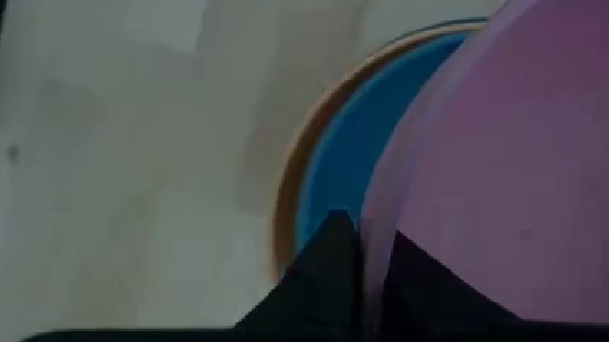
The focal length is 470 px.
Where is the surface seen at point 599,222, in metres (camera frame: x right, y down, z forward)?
(0.076, 0.013, 0.118)

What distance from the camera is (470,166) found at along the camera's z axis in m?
0.10

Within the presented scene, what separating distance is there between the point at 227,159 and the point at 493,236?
179 millimetres

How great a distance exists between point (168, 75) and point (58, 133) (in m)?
0.08

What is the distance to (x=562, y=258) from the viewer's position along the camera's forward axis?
11.9 centimetres

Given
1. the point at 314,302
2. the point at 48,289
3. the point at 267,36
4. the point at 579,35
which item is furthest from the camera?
the point at 48,289

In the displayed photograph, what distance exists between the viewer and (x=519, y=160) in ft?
0.36

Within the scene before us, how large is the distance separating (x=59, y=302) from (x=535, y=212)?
282mm

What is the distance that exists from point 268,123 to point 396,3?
3.73 inches

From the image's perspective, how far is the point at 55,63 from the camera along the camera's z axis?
10.82 inches

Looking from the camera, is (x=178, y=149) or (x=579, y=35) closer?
(x=579, y=35)

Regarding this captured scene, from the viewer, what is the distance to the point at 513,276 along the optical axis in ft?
0.38

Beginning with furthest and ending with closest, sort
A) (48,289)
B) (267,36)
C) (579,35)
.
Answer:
(48,289) → (267,36) → (579,35)

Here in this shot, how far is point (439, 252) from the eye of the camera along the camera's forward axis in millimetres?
107

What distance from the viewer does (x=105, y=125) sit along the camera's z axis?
274mm

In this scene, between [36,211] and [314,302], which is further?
[36,211]

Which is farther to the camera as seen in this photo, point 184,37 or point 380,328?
point 184,37

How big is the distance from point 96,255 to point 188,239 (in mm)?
60

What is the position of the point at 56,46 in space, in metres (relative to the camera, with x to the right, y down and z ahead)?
(-0.148, -0.074, 0.274)

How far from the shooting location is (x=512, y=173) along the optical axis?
10.9cm

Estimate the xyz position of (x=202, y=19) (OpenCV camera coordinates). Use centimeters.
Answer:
(-5.7, -8.6, 26.0)

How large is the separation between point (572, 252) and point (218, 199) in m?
0.19

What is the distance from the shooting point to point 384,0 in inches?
9.68
